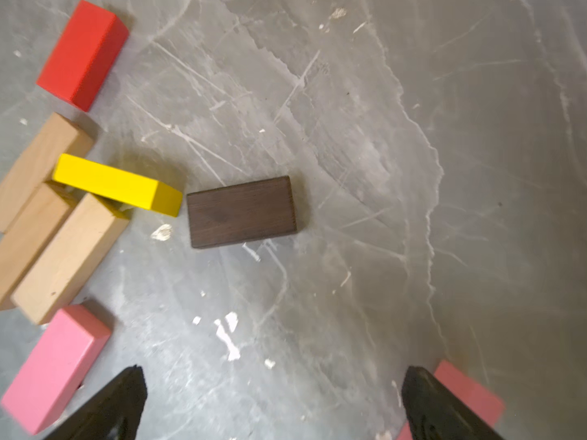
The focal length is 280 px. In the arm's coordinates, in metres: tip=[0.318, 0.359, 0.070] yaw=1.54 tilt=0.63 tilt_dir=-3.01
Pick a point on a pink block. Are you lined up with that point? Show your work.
Pink block: at (60, 360)
Spot straight below the gripper: (281, 339)
Error right in the image ≈ -0.124 m
Error up in the image ≈ -0.012 m
Image right, in the arm's axes = (cos(yaw), sin(yaw)) = (cos(1.54), sin(1.54)) = (0.031, 1.000)
Image up, in the arm's axes = (-sin(yaw), cos(yaw)) = (-1.000, 0.031)
Move = error right · image right + error up · image up = -0.124 · (0.031, 1.000) + (-0.012) · (-1.000, 0.031) = (0.008, -0.124) m
Target = tip + move = (0.318, 0.359) + (0.008, -0.124) = (0.326, 0.235) m
Distance to move = √(0.008² + (-0.124)²) = 0.124 m
Lined up (within 0.02 m)? 0.124 ≥ 0.02, so no
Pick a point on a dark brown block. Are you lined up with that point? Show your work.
Dark brown block: at (247, 211)
Spot straight below the gripper: (281, 339)
Error right in the image ≈ -0.017 m
Error up in the image ≈ 0.067 m
Image right, in the arm's axes = (cos(yaw), sin(yaw)) = (cos(1.54), sin(1.54)) = (0.031, 1.000)
Image up, in the arm's axes = (-sin(yaw), cos(yaw)) = (-1.000, 0.031)
Move = error right · image right + error up · image up = -0.017 · (0.031, 1.000) + 0.067 · (-1.000, 0.031) = (-0.068, -0.015) m
Target = tip + move = (0.318, 0.359) + (-0.068, -0.015) = (0.250, 0.344) m
Distance to move = √((-0.068)² + (-0.015)²) = 0.070 m
Lined up (within 0.02 m)? 0.070 ≥ 0.02, so no
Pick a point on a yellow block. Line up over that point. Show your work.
Yellow block: at (144, 192)
Spot straight below the gripper: (281, 339)
Error right in the image ≈ -0.071 m
Error up in the image ≈ 0.074 m
Image right, in the arm's axes = (cos(yaw), sin(yaw)) = (cos(1.54), sin(1.54)) = (0.031, 1.000)
Image up, in the arm's axes = (-sin(yaw), cos(yaw)) = (-1.000, 0.031)
Move = error right · image right + error up · image up = -0.071 · (0.031, 1.000) + 0.074 · (-1.000, 0.031) = (-0.076, -0.069) m
Target = tip + move = (0.318, 0.359) + (-0.076, -0.069) = (0.242, 0.290) m
Distance to move = √((-0.076)² + (-0.069)²) = 0.103 m
Lined up to begin with (within 0.02 m)? 0.103 ≥ 0.02, so no
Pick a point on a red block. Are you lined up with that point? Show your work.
Red block: at (87, 48)
Spot straight below the gripper: (281, 339)
Error right in the image ≈ -0.125 m
Error up in the image ≈ 0.168 m
Image right, in the arm's axes = (cos(yaw), sin(yaw)) = (cos(1.54), sin(1.54)) = (0.031, 1.000)
Image up, in the arm's axes = (-sin(yaw), cos(yaw)) = (-1.000, 0.031)
Move = error right · image right + error up · image up = -0.125 · (0.031, 1.000) + 0.168 · (-1.000, 0.031) = (-0.172, -0.120) m
Target = tip + move = (0.318, 0.359) + (-0.172, -0.120) = (0.146, 0.239) m
Distance to move = √((-0.172)² + (-0.120)²) = 0.210 m
Lined up (within 0.02 m)? 0.210 ≥ 0.02, so no
